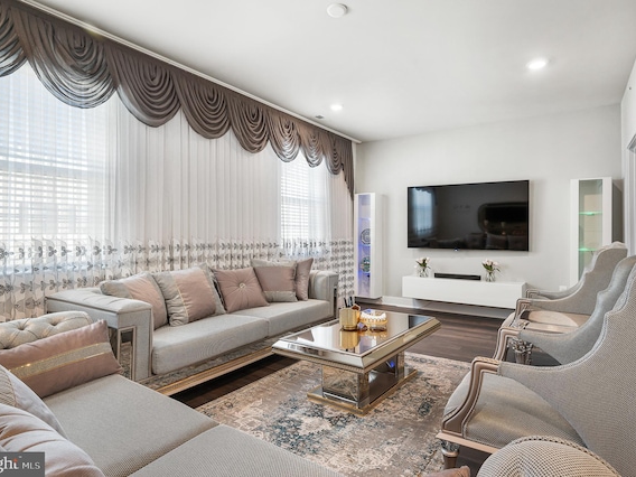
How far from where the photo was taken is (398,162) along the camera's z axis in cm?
599

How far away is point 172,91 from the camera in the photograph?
3.45m

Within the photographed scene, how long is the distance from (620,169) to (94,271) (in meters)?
5.53

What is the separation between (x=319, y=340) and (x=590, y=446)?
1.59 meters

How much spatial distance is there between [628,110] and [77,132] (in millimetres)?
4997

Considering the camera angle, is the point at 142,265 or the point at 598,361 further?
the point at 142,265

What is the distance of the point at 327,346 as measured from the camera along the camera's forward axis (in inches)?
95.8

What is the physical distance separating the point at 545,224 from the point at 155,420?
16.3 feet

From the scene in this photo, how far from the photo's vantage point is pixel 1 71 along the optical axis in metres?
2.38

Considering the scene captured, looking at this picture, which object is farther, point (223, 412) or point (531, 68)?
point (531, 68)

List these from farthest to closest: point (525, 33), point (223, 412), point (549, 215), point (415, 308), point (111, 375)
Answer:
1. point (415, 308)
2. point (549, 215)
3. point (525, 33)
4. point (223, 412)
5. point (111, 375)

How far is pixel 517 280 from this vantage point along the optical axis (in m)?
5.01

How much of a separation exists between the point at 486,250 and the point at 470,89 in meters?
2.23

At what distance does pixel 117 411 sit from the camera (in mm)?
1526

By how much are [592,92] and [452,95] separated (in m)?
1.48

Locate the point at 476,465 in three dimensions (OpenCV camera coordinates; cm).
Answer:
(78, 112, 187)

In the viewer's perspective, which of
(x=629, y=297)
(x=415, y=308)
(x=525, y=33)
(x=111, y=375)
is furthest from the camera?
(x=415, y=308)

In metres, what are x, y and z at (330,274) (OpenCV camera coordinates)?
(0.14, 0.40, 4.17)

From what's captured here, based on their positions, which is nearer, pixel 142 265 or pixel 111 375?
pixel 111 375

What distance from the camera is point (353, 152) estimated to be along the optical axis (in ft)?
20.4

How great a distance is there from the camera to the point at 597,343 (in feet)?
4.27

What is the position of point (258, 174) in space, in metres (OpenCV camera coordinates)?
(-0.68, -0.74, 4.40)

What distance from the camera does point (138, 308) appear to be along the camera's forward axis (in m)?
2.24
